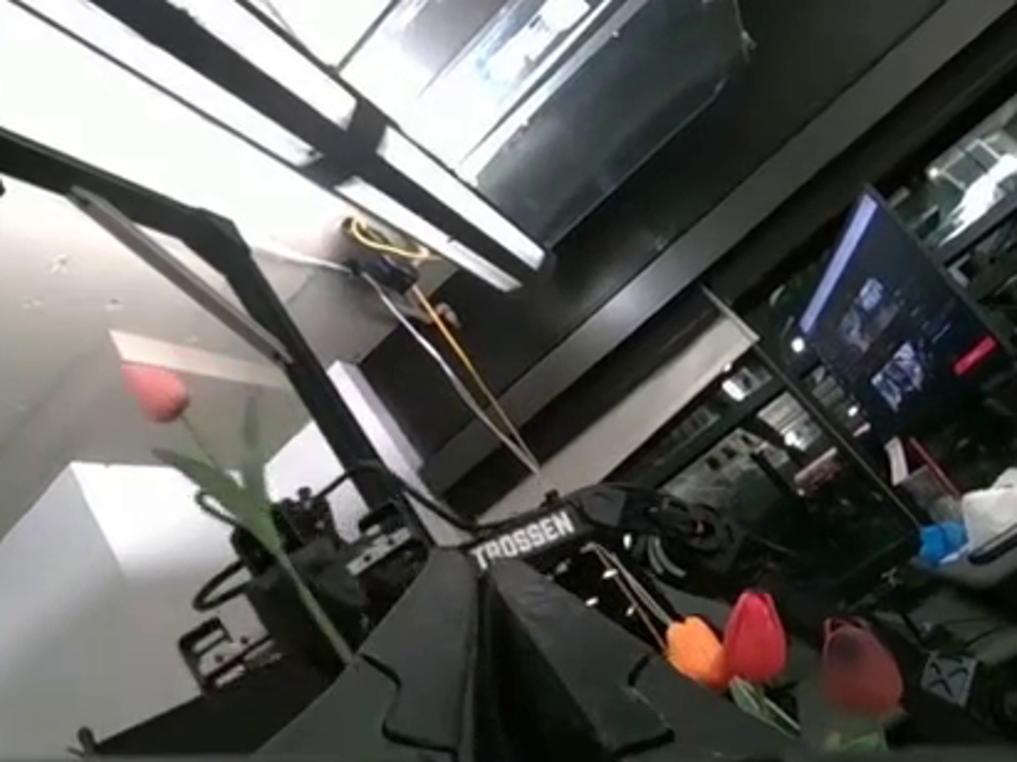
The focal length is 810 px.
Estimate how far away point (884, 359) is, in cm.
136.9
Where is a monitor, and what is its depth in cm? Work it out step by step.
Location: (896, 332)
Edges: (832, 260), (958, 406)
Apparent size = sqrt((958 - 832)^2 + (406 - 260)^2) = 193 px
Real size: about 31.5 cm
Depth = focal length * real size / apparent size = 810 * 31.5 / 193 = 132.2 cm
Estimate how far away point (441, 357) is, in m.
3.67
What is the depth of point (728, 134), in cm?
327.9
